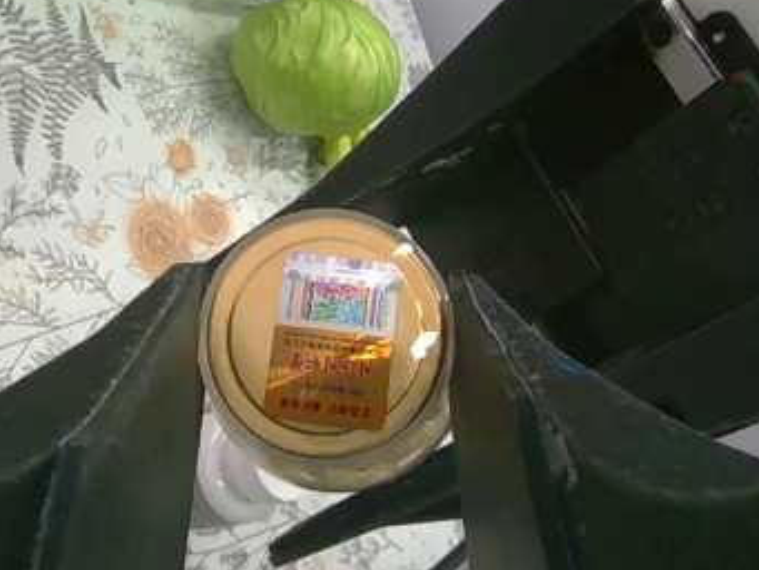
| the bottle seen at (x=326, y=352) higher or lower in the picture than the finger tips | lower |
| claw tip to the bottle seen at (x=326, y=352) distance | 20 mm |
